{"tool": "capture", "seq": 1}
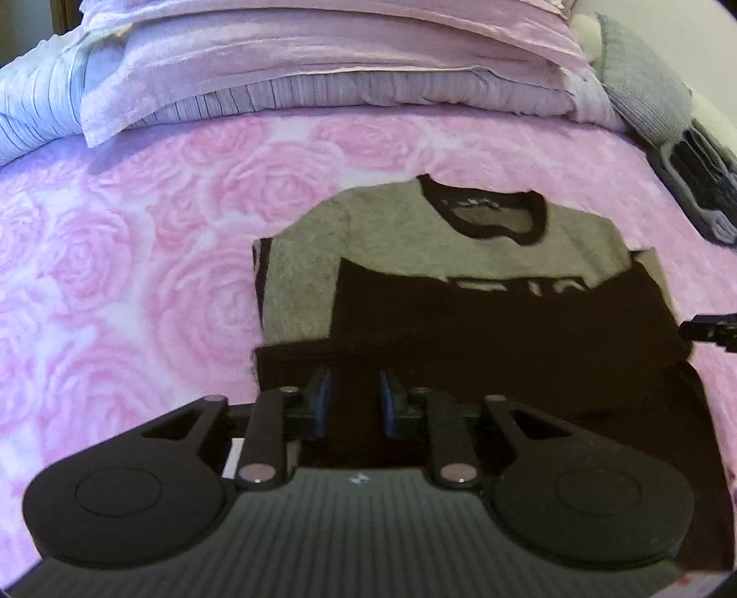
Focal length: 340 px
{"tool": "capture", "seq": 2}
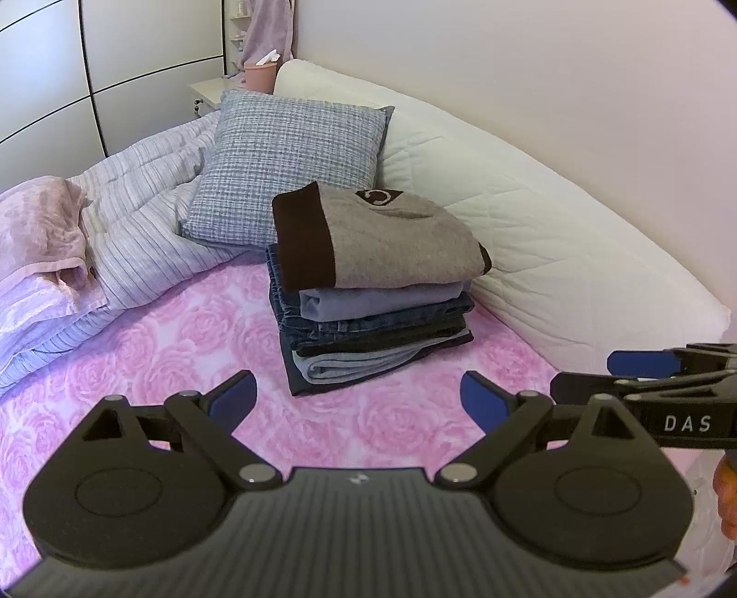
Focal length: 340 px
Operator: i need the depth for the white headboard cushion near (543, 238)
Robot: Roughly 589 millimeters from the viewpoint.
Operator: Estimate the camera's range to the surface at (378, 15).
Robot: Maybe 825 millimeters.
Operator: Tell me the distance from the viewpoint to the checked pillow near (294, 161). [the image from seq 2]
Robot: I'd say 686 millimeters.
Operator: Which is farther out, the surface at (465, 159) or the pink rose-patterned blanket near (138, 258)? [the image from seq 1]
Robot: Looks like the surface at (465, 159).
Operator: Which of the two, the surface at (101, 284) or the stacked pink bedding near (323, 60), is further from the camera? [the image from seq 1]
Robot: The stacked pink bedding near (323, 60) is the farther one.
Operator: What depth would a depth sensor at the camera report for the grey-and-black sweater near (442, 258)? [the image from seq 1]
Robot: Maybe 260 millimeters.
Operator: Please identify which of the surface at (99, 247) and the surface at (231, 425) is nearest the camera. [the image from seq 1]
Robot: I'd say the surface at (231, 425).
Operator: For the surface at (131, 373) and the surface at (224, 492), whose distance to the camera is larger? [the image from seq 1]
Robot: The farther one is the surface at (131, 373).
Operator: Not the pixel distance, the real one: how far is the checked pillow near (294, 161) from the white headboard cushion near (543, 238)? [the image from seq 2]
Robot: Approximately 532 millimeters.
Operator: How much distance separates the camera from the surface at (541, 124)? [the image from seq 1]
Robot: Depth: 500 millimeters.
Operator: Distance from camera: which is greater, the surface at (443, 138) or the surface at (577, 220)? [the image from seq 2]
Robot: It would be the surface at (443, 138).
